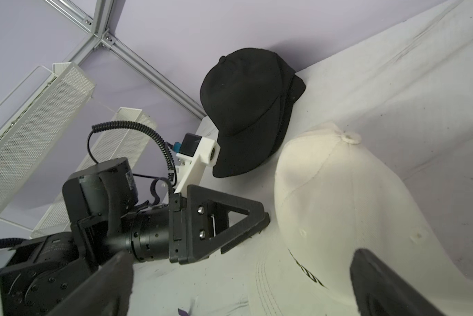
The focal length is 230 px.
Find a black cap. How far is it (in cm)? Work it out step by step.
Pixel: (251, 89)
Edge pixels: (245, 48), (264, 160)
Size in the image = sqrt((264 - 245)^2 + (160 - 48)^2) = 114 px
Real size ≈ 18.5 cm
Distance from the camera = focal length * real size / size in the image = 230 * 18.5 / 114 = 37.3 cm
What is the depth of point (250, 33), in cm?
49.4
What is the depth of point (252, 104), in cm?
39.5
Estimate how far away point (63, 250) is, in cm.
23.0
